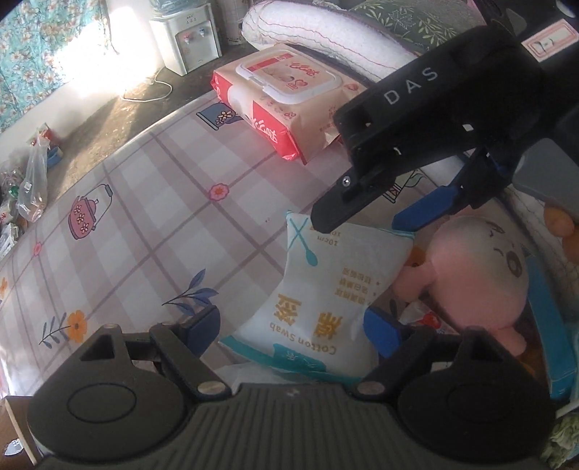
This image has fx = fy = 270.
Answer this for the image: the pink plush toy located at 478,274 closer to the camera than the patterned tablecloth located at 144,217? Yes
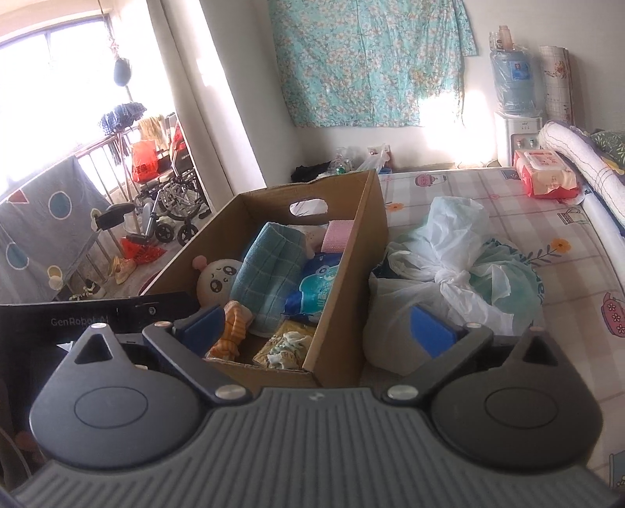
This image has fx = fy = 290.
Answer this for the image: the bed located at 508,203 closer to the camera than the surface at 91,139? Yes
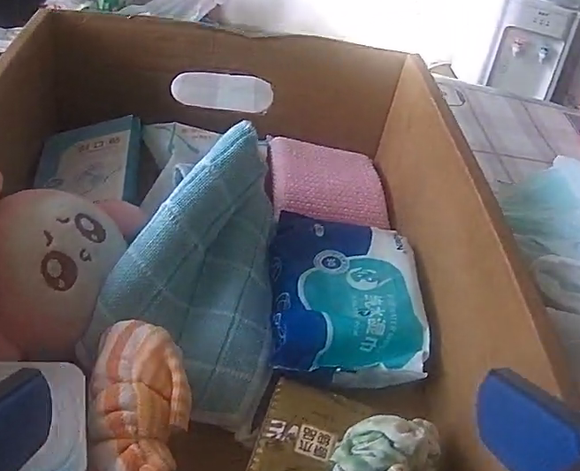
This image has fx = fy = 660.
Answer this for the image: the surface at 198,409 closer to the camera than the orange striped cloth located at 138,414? No
